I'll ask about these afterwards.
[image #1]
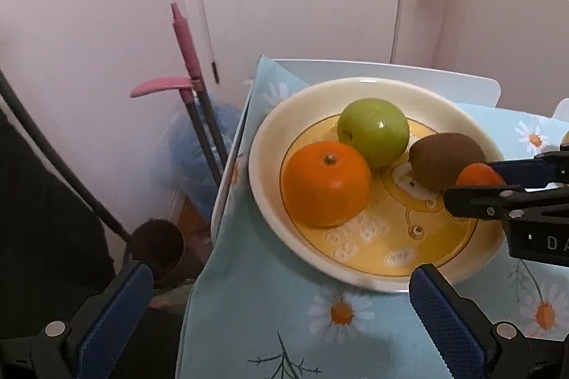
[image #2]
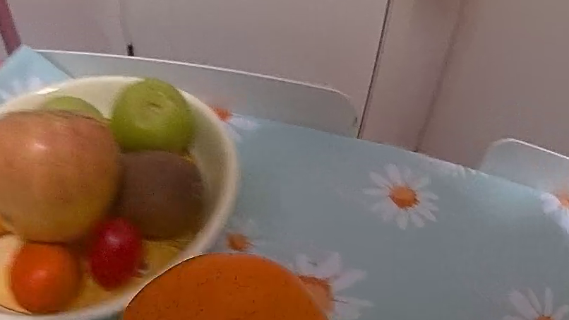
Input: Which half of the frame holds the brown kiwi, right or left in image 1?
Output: right
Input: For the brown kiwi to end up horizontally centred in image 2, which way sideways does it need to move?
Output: right
